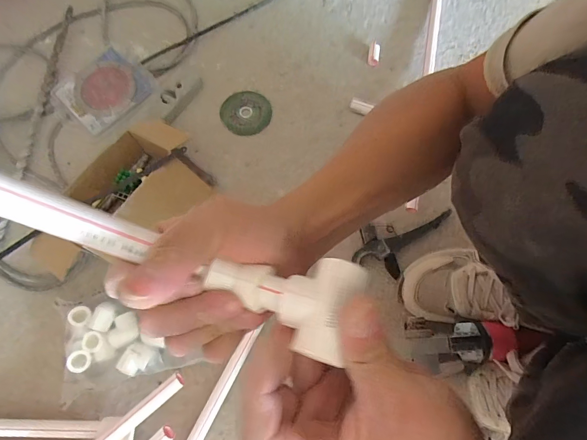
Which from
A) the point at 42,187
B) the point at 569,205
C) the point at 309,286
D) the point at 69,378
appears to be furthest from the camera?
the point at 42,187

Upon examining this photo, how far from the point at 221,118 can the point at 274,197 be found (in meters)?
0.182

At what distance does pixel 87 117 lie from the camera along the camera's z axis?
61.4 cm

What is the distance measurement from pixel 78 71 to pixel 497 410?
0.867m

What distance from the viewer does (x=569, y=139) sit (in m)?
0.134

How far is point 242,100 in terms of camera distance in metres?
0.642

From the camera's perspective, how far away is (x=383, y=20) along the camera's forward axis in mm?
728

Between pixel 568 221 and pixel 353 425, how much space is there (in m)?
0.133

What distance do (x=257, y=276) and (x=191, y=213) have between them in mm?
54

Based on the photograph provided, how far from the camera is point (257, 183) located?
2.001ft

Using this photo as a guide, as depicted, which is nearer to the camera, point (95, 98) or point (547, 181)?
point (547, 181)

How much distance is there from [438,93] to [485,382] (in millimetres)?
389

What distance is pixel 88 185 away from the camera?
0.535m

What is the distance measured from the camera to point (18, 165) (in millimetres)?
588

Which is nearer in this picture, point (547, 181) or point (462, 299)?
point (547, 181)

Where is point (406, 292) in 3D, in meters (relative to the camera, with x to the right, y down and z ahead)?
(0.176, 0.113, 0.536)

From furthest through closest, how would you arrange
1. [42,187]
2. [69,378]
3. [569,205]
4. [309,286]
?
[42,187], [69,378], [309,286], [569,205]

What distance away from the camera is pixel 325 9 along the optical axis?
72.2 cm

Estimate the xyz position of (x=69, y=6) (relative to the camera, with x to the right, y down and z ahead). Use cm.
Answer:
(-42.8, -40.8, 65.7)

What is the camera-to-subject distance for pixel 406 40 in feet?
2.402

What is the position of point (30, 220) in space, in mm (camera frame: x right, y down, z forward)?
(-132, 0, 172)

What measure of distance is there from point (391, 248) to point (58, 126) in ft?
2.036

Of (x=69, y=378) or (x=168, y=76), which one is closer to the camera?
(x=69, y=378)
